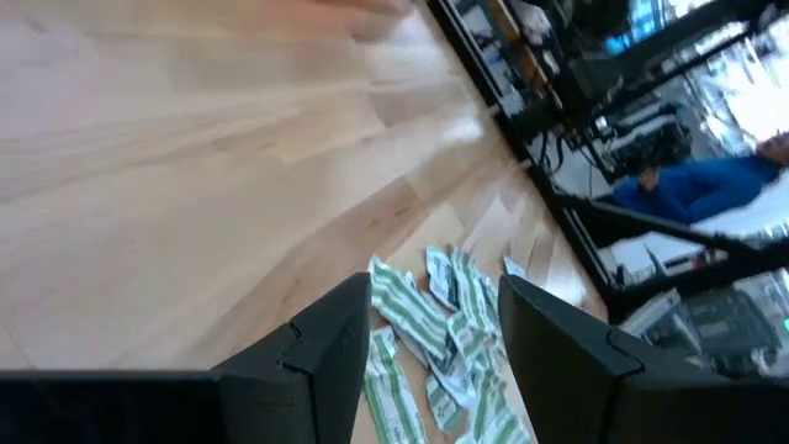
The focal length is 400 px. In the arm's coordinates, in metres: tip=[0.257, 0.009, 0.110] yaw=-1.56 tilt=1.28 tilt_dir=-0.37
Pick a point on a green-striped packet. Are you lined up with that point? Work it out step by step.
Green-striped packet: at (387, 390)
Where the gripper would land, going straight down: (213, 389)
Offset right in the image ≈ 0.098 m
Offset up in the image ≈ 0.027 m
Image right, in the arm's axes = (cos(yaw), sin(yaw)) = (cos(-1.56), sin(-1.56)) = (0.011, -1.000)
Image up, in the arm's axes = (-sin(yaw), cos(yaw)) = (1.000, 0.011)
Move = offset right * image right + offset up * image up = 0.098 * (0.011, -1.000) + 0.027 * (1.000, 0.011) = (0.028, -0.098) m
New position = tip + move = (0.257, 0.009) + (0.028, -0.098) = (0.285, -0.089) m
Length of the move = sqrt(0.028^2 + (-0.098)^2) = 0.102 m
Lined up (within 0.02 m)? 0.102 >= 0.02, so no
